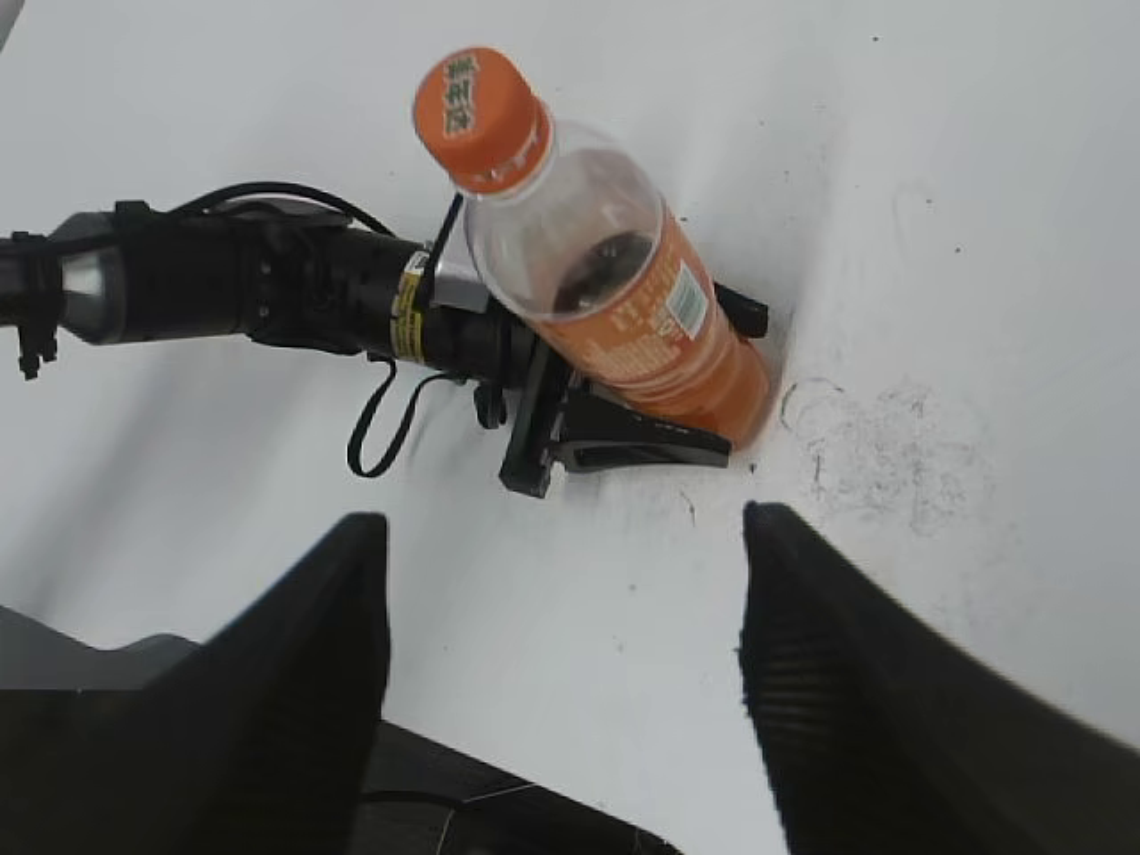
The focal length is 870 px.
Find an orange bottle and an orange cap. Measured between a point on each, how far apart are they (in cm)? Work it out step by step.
Orange bottle: pixel (579, 248), depth: about 24.5 cm
Orange cap: pixel (481, 120), depth: about 20.5 cm
Gap across the image: about 3.3 cm
Depth gap = 24.5 - 20.5 = 4.0 cm
Straight-line distance = sqrt(gap across the image^2 + depth gap^2) = sqrt(3.3^2 + 4.0^2) = 5.2 cm
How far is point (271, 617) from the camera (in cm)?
8.9
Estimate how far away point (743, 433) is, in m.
0.389
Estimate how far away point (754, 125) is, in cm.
45.2
